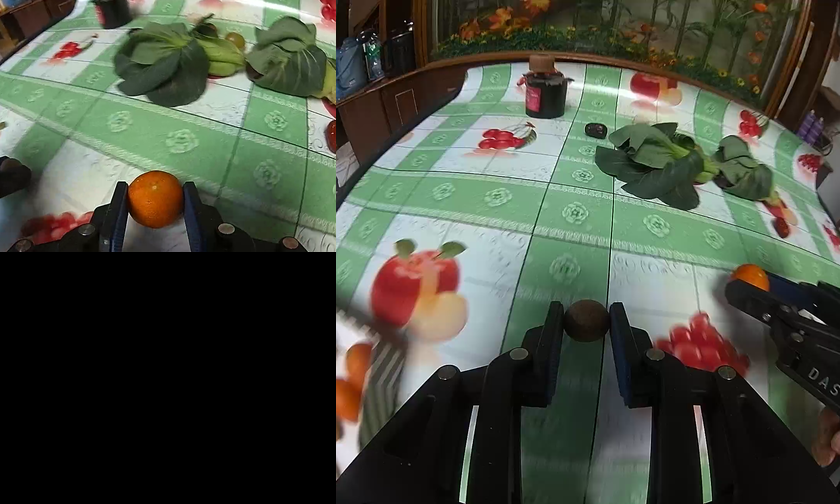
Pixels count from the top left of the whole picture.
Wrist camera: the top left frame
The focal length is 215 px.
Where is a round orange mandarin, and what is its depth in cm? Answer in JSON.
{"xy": [154, 198], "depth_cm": 10.4}
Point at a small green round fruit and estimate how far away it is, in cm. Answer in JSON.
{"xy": [235, 39], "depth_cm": 20.7}
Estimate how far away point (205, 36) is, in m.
0.195
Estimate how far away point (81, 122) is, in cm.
19.6
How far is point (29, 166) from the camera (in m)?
0.175
